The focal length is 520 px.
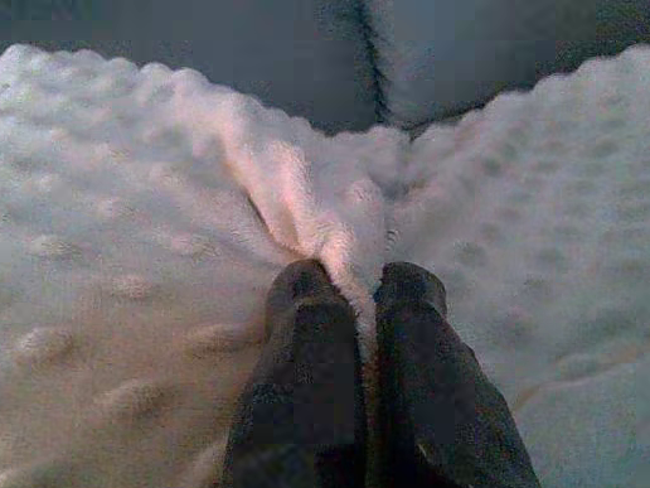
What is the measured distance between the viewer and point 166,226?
11.3 cm

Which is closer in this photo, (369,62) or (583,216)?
(583,216)

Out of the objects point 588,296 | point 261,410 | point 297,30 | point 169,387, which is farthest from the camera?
point 297,30

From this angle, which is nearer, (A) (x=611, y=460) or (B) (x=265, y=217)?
(A) (x=611, y=460)

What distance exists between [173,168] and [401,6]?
54.8 cm

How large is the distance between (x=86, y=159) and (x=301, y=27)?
1.596 ft

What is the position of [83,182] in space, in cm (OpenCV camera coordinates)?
(-5.7, -1.5, 12.2)

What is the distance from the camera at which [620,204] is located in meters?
0.135

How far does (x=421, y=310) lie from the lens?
0.245ft

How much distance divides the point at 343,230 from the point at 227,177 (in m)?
0.044

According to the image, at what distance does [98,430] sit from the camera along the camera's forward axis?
0.072 meters

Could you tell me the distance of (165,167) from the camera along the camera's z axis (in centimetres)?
13.0

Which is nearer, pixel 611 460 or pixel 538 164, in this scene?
pixel 611 460

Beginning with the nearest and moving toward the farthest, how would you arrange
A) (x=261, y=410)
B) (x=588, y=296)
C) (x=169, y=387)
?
1. (x=261, y=410)
2. (x=169, y=387)
3. (x=588, y=296)

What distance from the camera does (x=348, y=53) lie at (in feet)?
1.946

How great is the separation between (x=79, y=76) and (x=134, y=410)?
127 mm

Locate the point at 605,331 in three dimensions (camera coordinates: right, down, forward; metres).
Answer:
(0.055, 0.017, 0.100)

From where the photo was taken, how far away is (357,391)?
0.063 metres

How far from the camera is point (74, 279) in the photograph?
9.4cm

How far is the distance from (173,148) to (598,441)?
116 millimetres

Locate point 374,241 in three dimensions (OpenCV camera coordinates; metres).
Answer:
(0.009, 0.000, 0.097)

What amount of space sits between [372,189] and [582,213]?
0.199 ft

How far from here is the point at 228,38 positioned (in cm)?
53.4
